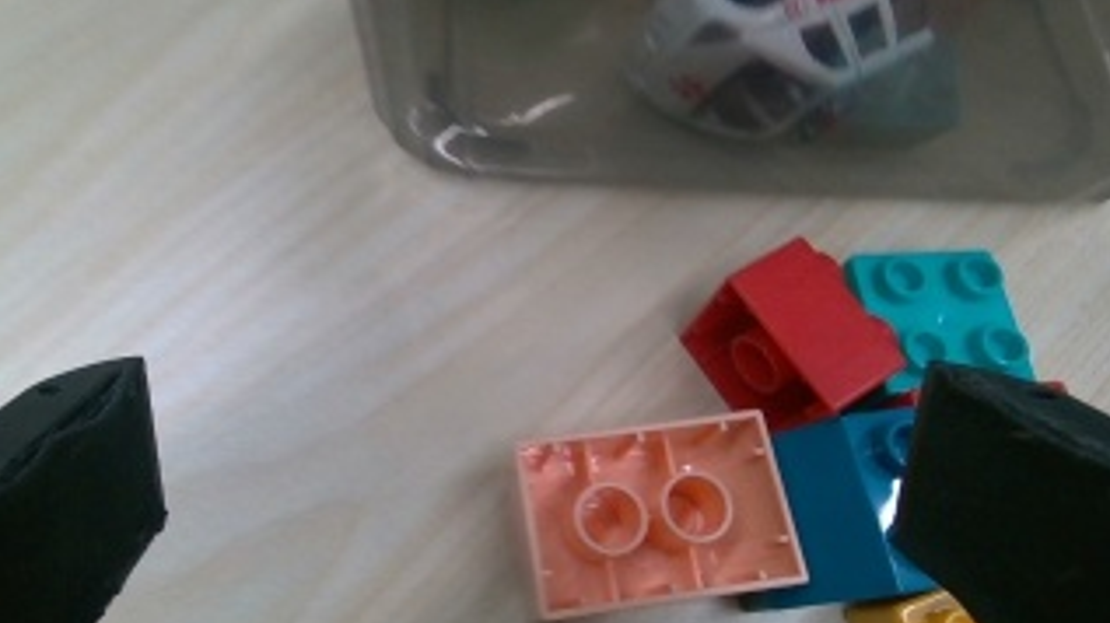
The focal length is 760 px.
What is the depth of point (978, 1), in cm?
21.3
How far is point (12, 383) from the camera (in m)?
0.17
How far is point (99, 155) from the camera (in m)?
0.19
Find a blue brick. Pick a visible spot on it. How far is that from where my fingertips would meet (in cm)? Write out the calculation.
Where the fingertips would meet: pixel (522, 397), depth ≈ 11.4 cm
Blue brick: pixel (842, 456), depth ≈ 13.8 cm
Forward = object depth - fingertip depth = 13.8 - 11.4 = 2.4 cm
Right of the fingertips ≈ 6.0 cm
Down from the fingertips ≈ 1.3 cm
Total distance = sqrt(forward^2 + right^2 + down^2) = sqrt(2.4^2 + 6.0^2 + 1.3^2) = 6.6 cm
